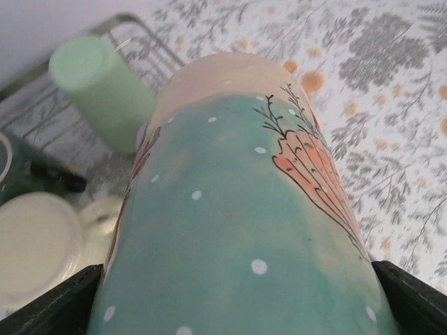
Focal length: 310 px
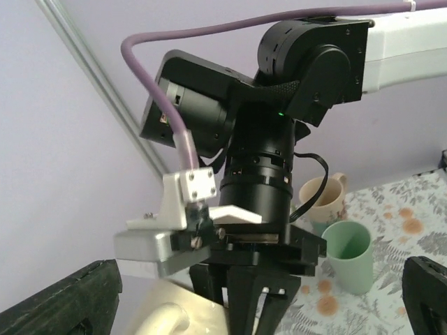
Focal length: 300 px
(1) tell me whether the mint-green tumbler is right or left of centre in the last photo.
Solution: right
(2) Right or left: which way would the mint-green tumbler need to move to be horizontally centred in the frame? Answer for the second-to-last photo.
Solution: right
